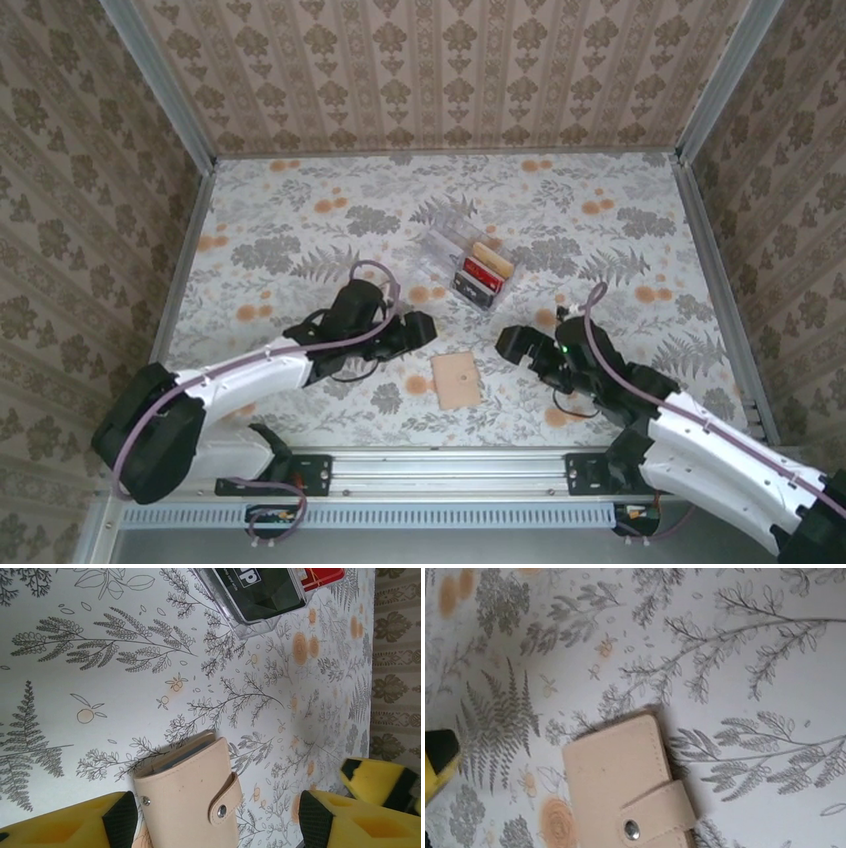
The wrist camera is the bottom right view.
If we only count the gripper's forward direction, how far is the card holder @ 637,843 from the fingertips? Reply in plain English. Answer: It's 3.4 inches.
Hey, is the hand aimed at the card holder @ 637,843 to within about 2 inches? Answer: No.
